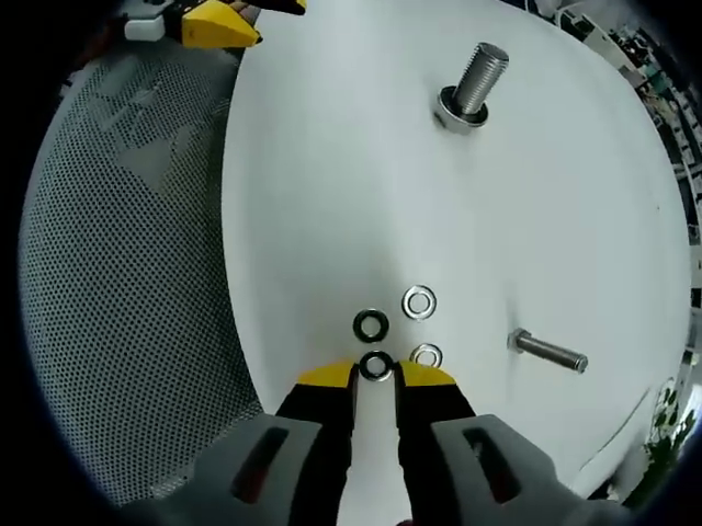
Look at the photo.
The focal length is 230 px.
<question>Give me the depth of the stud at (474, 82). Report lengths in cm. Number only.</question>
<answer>9.2</answer>
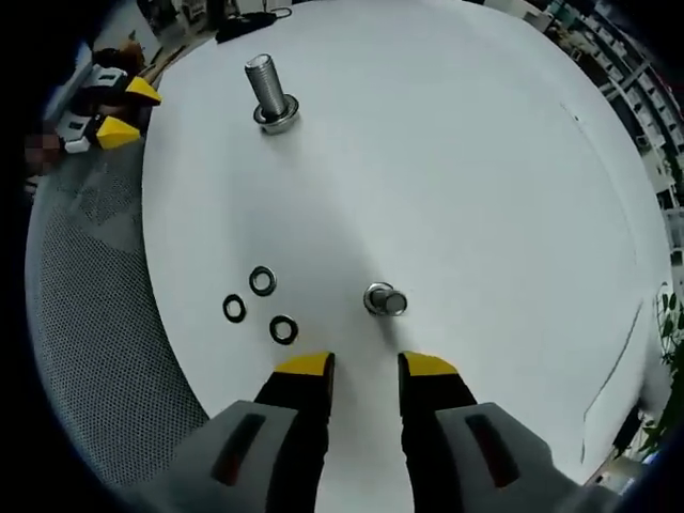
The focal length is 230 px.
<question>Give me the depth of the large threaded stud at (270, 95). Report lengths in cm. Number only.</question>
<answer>12.1</answer>
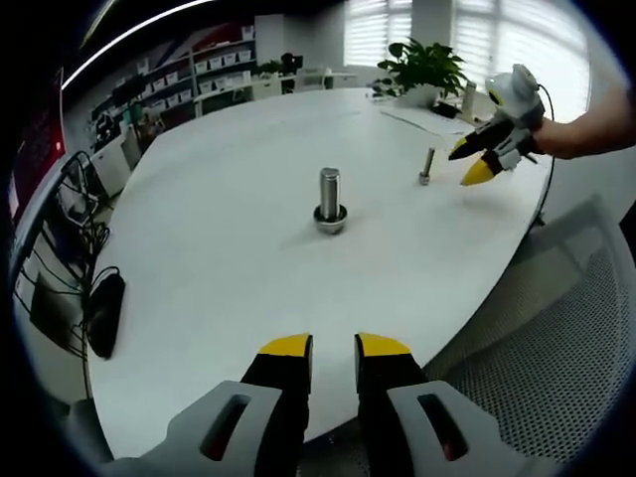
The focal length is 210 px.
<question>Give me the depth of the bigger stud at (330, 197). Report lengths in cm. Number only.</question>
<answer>20.2</answer>
